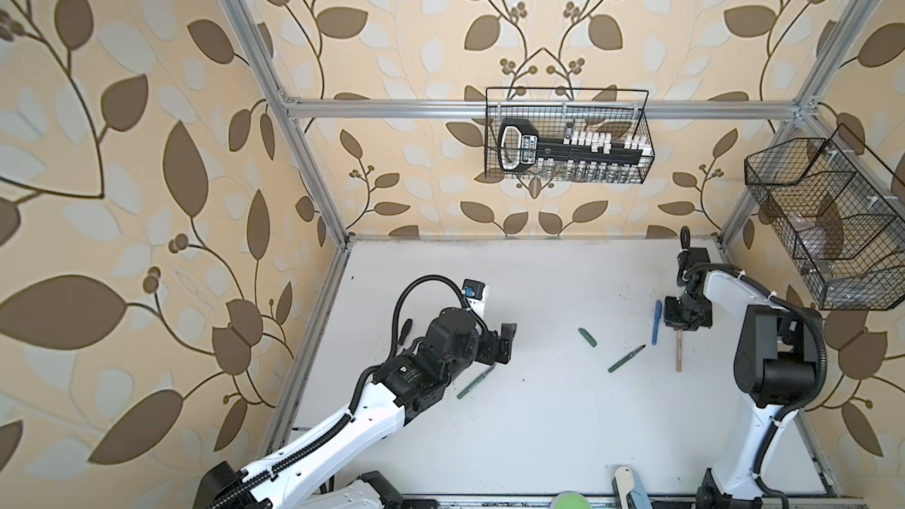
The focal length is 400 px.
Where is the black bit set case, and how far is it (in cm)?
(576, 155), 84.6 cm
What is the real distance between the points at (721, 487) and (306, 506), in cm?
61.8
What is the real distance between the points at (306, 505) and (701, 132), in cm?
109.7
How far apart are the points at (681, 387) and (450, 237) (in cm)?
76.0
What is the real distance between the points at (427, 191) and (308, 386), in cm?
58.4
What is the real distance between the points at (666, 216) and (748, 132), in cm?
29.3
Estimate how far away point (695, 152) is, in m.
1.038
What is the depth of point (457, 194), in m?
1.134
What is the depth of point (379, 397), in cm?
52.3
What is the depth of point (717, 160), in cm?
105.1
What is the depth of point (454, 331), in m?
0.566
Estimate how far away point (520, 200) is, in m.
1.154
